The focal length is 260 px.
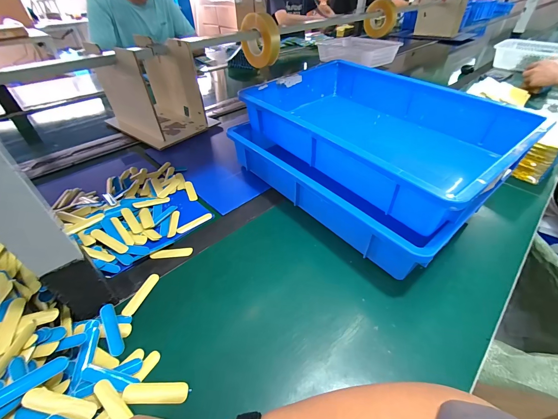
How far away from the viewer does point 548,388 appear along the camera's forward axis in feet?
1.221

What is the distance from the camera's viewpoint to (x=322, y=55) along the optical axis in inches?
53.72

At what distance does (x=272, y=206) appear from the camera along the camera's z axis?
0.474 metres

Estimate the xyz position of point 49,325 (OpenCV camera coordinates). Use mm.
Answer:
(-252, 127, 284)

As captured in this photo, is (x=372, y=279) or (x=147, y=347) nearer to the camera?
(x=147, y=347)

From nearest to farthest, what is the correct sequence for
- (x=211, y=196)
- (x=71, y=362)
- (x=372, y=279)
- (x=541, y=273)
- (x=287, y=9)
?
(x=71, y=362) < (x=372, y=279) < (x=211, y=196) < (x=541, y=273) < (x=287, y=9)

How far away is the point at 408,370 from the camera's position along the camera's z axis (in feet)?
0.894

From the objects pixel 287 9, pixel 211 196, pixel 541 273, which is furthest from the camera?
pixel 287 9

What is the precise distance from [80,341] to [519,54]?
5.439 feet

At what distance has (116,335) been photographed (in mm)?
297

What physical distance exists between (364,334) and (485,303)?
6.82 inches

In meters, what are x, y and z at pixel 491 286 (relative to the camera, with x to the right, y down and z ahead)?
(0.293, 0.106, 0.357)

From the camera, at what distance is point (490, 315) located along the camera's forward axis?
1.059 ft

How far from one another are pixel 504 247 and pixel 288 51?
152.4 centimetres

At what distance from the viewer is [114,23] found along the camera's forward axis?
1.258 meters

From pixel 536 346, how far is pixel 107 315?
86.3 centimetres

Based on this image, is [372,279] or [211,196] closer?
[372,279]

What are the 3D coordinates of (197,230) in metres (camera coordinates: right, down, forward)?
(-0.135, 0.035, 0.429)

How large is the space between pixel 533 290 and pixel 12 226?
90.3 cm

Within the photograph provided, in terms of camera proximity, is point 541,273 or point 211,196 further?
point 541,273

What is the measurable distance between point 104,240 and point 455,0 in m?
2.293

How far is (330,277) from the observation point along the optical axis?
0.365m

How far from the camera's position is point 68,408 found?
234mm
